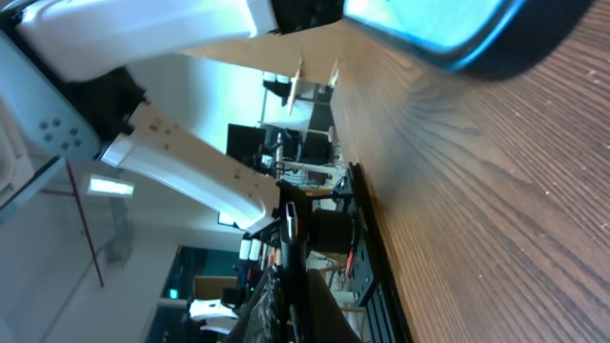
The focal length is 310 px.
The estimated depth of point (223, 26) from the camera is 0.22 m.
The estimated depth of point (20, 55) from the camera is 0.22 m.
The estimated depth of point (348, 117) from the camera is 0.70 m.
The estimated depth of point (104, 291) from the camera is 3.37 m.
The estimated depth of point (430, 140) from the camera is 0.34 m.
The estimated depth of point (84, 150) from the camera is 0.28 m.
